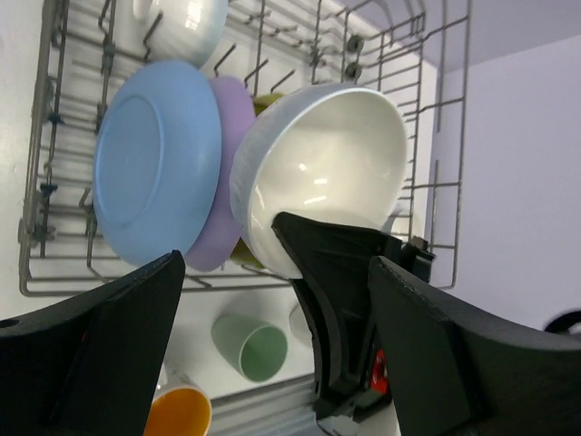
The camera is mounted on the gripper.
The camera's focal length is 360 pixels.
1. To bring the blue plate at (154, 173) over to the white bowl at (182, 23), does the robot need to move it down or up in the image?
Up.
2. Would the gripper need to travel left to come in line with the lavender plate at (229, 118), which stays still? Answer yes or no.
Yes.
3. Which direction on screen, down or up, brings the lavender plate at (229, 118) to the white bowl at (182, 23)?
Up.
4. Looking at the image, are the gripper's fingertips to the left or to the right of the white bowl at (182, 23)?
Right.
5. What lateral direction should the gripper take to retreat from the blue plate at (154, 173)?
Right.
